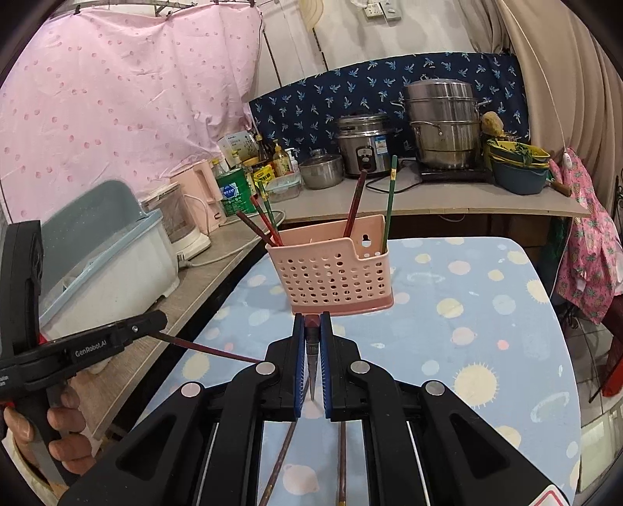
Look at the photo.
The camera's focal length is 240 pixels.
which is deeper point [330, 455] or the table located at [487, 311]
the table located at [487, 311]

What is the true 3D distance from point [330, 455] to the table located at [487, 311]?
about 12.4 in

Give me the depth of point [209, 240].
about 26.3 in

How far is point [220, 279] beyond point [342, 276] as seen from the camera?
about 6.0 in

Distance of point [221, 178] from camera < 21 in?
no

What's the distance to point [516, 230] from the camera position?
about 23.5 in

